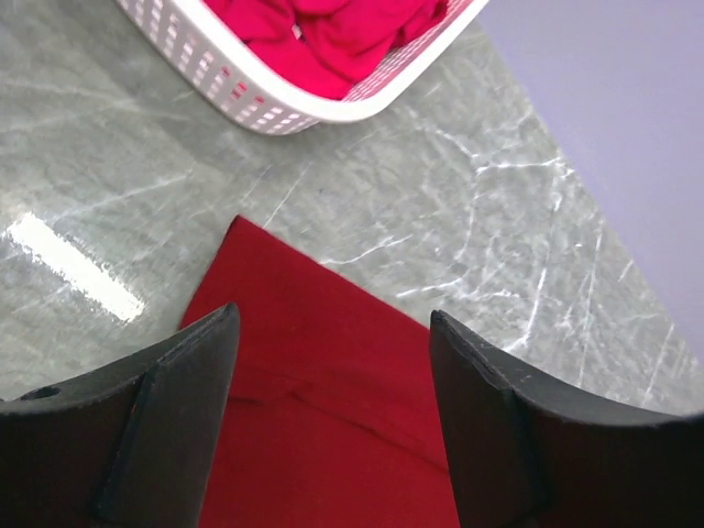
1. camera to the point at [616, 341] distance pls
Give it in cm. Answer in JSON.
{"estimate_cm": 55.9}
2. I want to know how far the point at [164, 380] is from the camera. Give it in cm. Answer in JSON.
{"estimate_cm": 9.1}
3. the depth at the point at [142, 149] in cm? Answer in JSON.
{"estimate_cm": 26.0}
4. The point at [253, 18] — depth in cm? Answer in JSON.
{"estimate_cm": 28.9}
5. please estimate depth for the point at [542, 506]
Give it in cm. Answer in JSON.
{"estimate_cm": 6.6}
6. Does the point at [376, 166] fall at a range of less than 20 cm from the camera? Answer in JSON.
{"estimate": false}
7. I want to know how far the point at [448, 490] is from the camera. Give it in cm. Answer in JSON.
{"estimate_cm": 35.1}
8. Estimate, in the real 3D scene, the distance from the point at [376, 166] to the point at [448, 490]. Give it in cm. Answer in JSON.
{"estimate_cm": 27.5}
